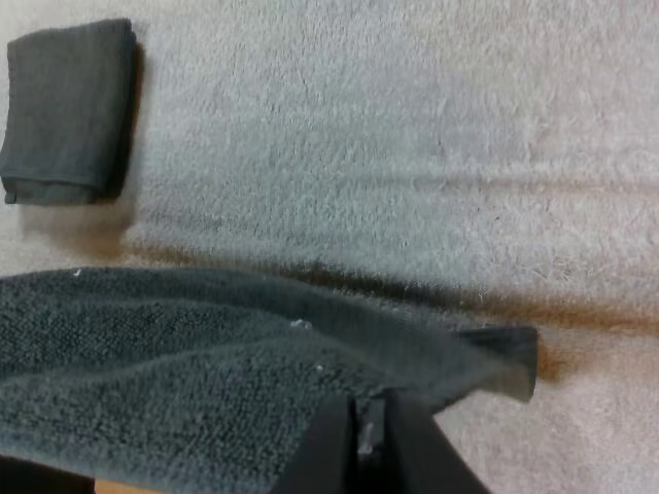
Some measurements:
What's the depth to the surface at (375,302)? around 41.7 cm
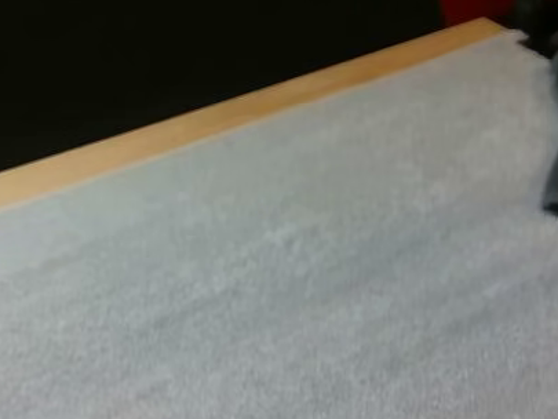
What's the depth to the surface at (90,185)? around 55.0 cm
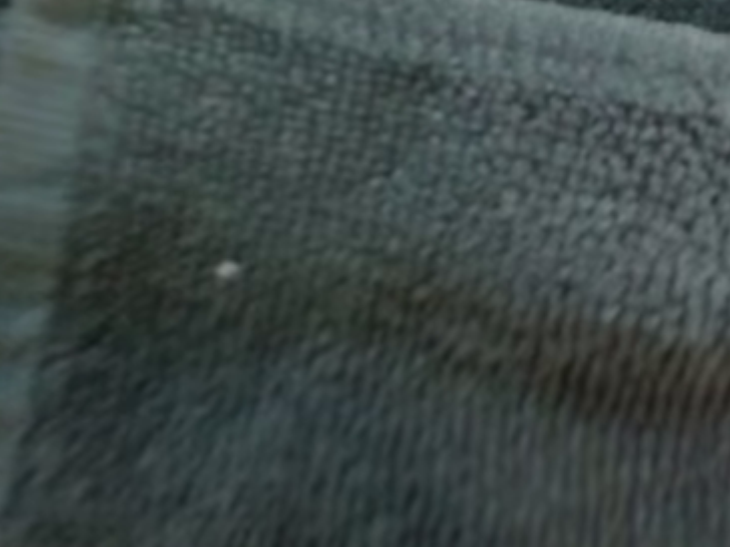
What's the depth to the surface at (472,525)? around 12.2 cm
